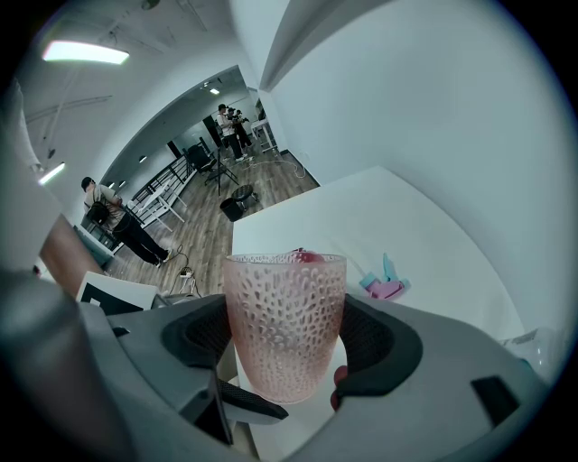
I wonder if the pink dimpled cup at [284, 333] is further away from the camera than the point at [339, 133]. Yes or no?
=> no
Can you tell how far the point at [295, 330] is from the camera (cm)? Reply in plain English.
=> The point at [295, 330] sits about 6.1 cm away.
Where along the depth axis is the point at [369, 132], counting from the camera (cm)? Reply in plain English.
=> 47.4 cm from the camera.
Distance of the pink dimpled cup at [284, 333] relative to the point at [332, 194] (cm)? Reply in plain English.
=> About 42.3 cm apart.
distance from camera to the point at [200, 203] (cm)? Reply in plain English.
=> It's about 268.5 cm away.
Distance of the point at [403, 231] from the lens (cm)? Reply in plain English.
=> That's 26.8 cm.
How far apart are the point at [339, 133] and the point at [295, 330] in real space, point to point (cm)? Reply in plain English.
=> approx 98.4 cm
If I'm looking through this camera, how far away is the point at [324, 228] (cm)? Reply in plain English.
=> The depth is 34.7 cm.
